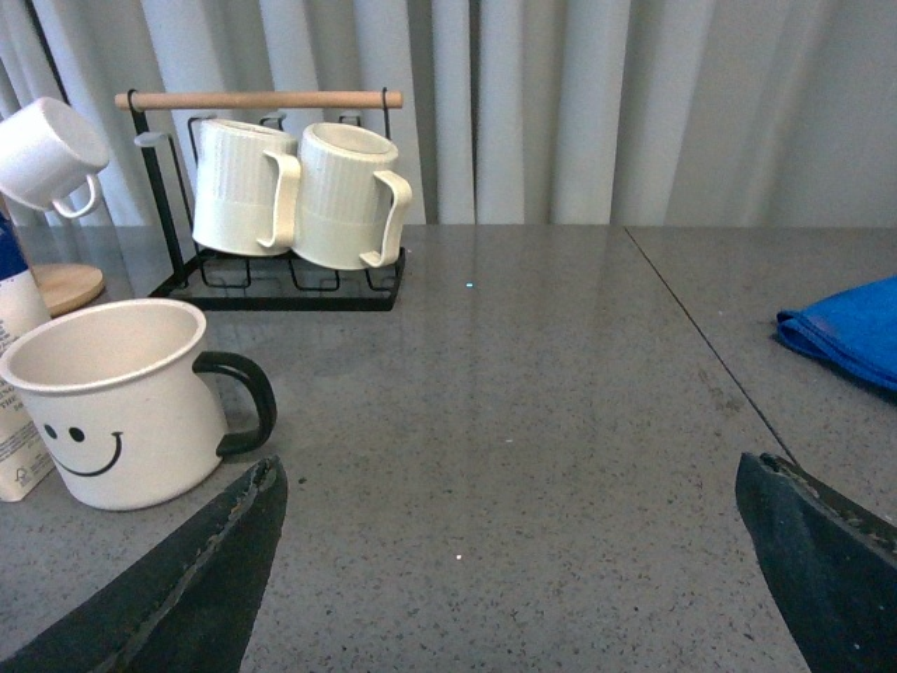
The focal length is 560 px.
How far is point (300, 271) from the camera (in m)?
0.581
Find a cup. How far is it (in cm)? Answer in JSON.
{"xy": [115, 398], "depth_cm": 26.2}
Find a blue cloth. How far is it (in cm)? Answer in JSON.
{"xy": [847, 324], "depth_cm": 42.4}
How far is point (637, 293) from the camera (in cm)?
53.4
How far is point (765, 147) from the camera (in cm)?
69.9
